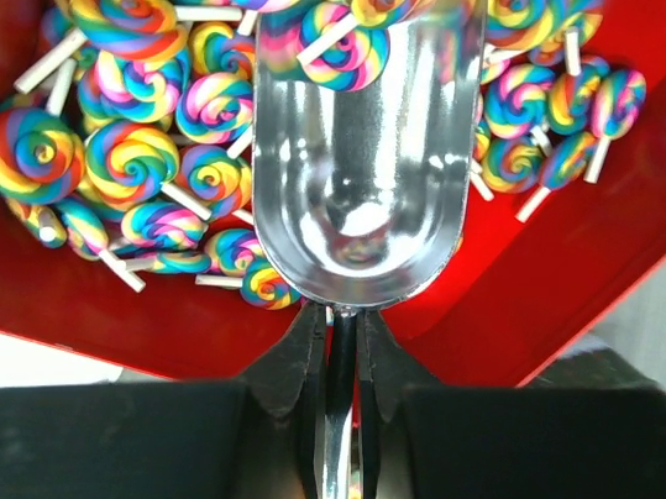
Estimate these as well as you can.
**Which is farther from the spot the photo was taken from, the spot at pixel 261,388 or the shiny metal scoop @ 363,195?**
the shiny metal scoop @ 363,195

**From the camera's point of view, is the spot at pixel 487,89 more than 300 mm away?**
no

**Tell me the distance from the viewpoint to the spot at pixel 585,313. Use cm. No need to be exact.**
17 cm

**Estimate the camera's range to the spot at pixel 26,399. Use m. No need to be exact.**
0.03 m

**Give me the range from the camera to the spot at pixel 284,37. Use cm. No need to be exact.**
11 cm

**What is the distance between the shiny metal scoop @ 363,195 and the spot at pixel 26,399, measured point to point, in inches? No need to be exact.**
4 in

